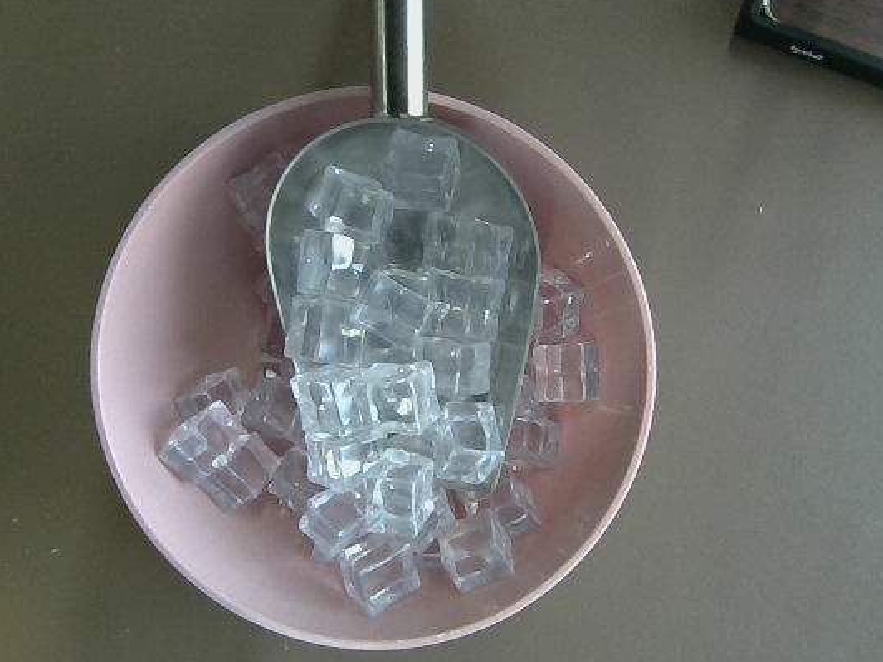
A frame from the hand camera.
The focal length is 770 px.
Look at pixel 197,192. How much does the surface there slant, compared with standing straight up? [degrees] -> 15
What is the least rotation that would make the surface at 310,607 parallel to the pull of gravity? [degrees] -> 9
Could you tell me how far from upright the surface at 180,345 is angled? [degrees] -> 19
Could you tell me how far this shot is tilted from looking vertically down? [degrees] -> 2
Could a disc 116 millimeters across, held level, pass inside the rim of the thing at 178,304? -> yes
